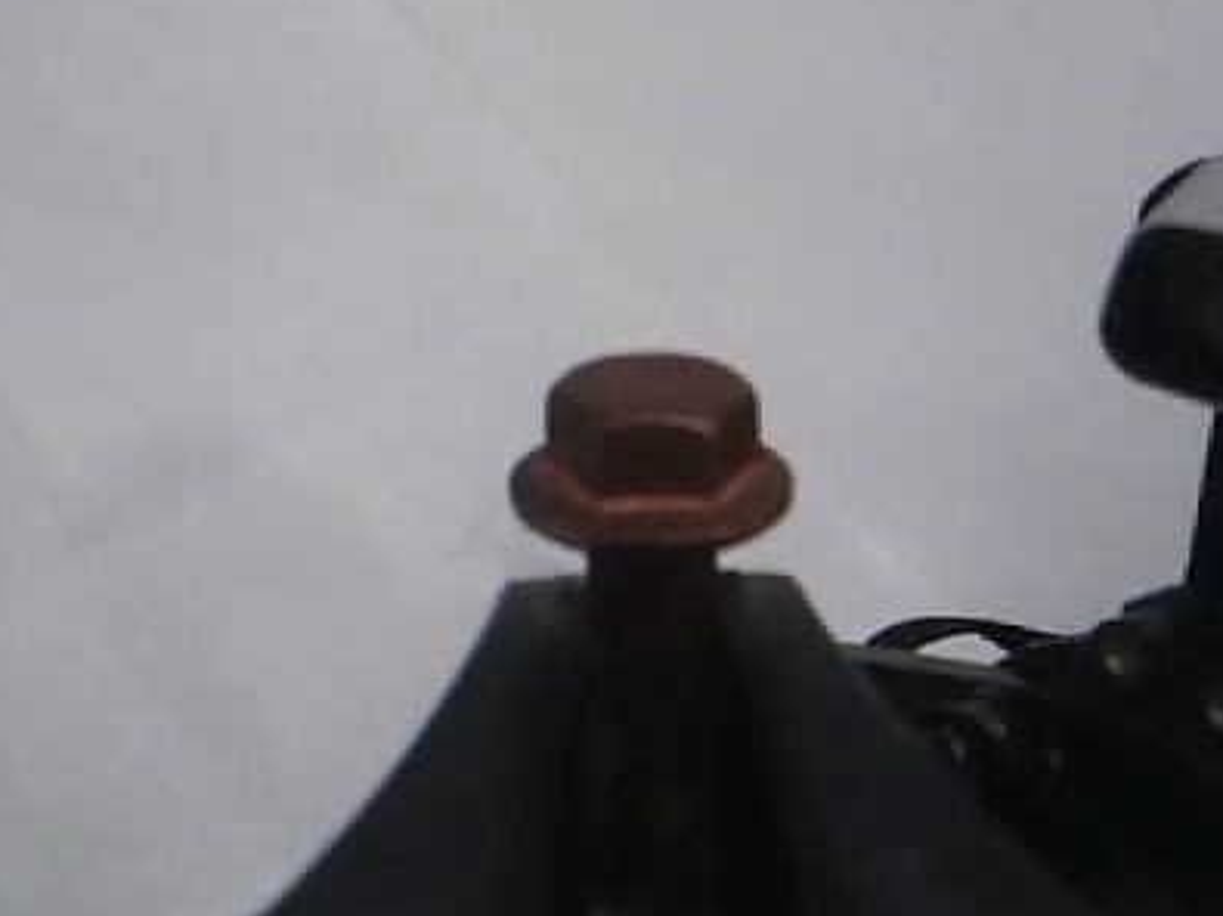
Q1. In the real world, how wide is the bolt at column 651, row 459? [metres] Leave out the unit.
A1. 0.018

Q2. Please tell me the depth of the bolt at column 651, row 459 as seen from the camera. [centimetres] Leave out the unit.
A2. 10.5

